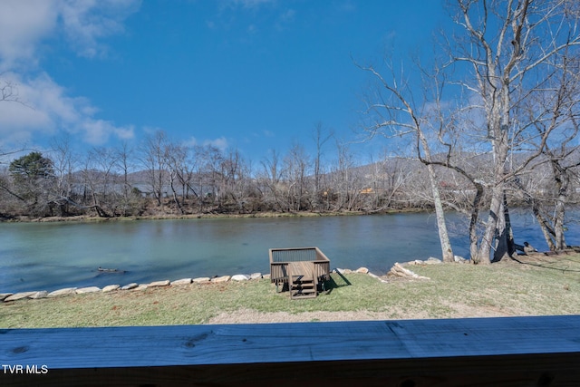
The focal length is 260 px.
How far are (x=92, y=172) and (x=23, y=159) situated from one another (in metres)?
6.19

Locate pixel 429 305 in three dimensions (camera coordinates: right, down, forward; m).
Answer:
(2.66, 2.15, 4.91)

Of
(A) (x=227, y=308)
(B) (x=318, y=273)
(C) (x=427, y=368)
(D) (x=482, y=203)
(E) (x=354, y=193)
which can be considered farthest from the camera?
(E) (x=354, y=193)

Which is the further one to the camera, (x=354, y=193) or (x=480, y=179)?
(x=354, y=193)

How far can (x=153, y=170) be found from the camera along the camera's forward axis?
31.2 metres

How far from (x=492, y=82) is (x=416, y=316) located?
757 centimetres

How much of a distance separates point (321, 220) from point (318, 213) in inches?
209

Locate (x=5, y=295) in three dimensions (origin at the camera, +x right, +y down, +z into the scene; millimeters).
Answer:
(-7362, 2654, 6648)

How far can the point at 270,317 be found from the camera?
4.89 m

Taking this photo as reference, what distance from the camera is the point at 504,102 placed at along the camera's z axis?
779 cm

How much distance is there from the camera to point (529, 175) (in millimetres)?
8625

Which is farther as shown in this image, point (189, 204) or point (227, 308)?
point (189, 204)

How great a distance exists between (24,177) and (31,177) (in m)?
0.46

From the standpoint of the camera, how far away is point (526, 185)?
28.0 ft

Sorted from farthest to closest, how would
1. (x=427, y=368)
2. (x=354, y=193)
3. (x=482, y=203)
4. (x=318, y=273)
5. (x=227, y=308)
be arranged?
(x=354, y=193) → (x=482, y=203) → (x=318, y=273) → (x=227, y=308) → (x=427, y=368)

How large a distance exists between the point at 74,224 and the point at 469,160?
28575 millimetres

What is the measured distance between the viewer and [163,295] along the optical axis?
259 inches

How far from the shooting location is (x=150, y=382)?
59cm

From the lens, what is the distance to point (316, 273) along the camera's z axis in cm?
634

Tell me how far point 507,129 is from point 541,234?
12.3m

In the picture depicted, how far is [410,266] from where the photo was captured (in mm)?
8734

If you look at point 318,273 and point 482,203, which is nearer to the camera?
point 318,273

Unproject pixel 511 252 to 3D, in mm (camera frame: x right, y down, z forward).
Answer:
(7712, 2050, 8930)
